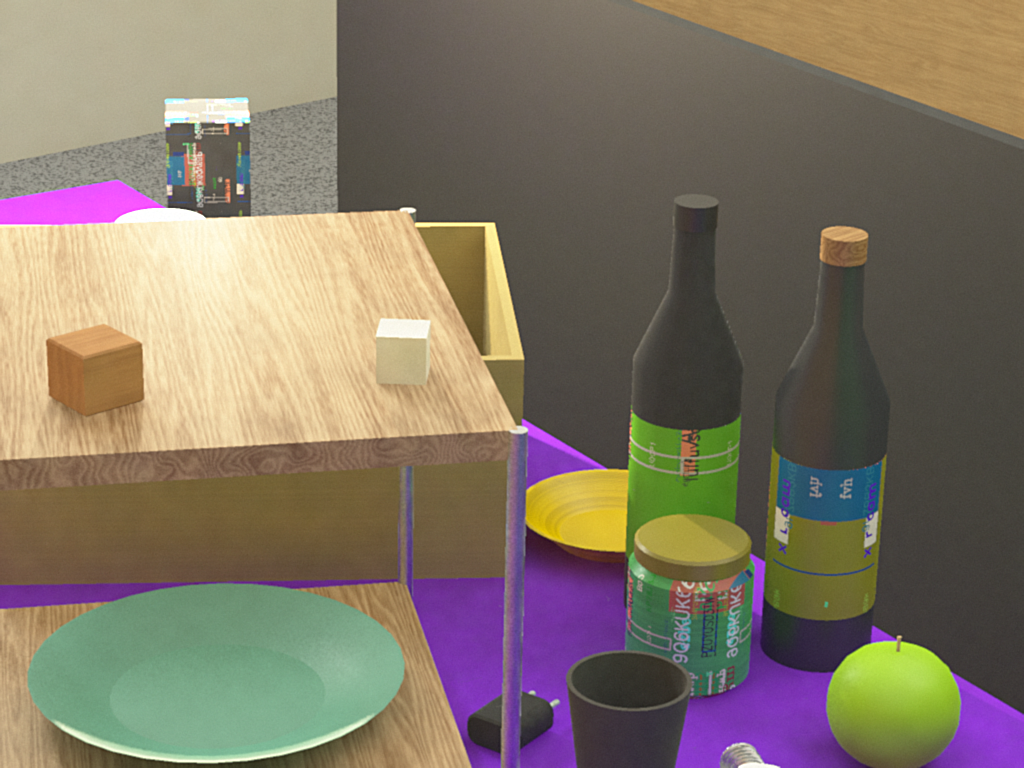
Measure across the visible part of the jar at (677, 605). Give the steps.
True size ≈ 8.2 cm
Opposite edges: (627, 602), (751, 610)
Size in the image = √((751 − 627)² + (610 − 602)²) = 124 px
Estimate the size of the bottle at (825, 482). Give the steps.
True size ≈ 30.6 cm
Opposite edges: (811, 671), (846, 227)
Size in the image = √((846 − 811)² + (671 − 227)²) = 445 px
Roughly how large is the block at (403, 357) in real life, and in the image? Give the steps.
True size ≈ 3.7 cm
Opposite edges: (403, 319), (403, 383)
Size in the image = 383 − 319 = 64 px
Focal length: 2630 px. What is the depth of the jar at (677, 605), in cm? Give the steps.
Depth = focal length × true size ÷ size in the image = 2630 × 8.2 ÷ 124 = 173.9 cm
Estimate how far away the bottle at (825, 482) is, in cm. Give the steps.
Depth = focal length × true size ÷ size in the image = 2630 × 30.6 ÷ 445 = 180.8 cm
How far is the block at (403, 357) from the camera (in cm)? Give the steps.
Depth = focal length × true size ÷ size in the image = 2630 × 3.7 ÷ 64 = 152.0 cm
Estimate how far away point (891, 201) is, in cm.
215.8
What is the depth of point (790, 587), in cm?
176.6
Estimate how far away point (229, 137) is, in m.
2.280
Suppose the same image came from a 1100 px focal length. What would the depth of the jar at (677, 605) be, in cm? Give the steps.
Depth = focal length × true size ÷ size in the image = 1100 × 8.2 ÷ 124 = 72.7 cm
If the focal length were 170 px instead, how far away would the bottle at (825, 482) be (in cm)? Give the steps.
Depth = focal length × true size ÷ size in the image = 170 × 30.6 ÷ 445 = 11.7 cm
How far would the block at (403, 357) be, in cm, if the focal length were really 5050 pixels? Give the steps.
Depth = focal length × true size ÷ size in the image = 5050 × 3.7 ÷ 64 = 292.0 cm
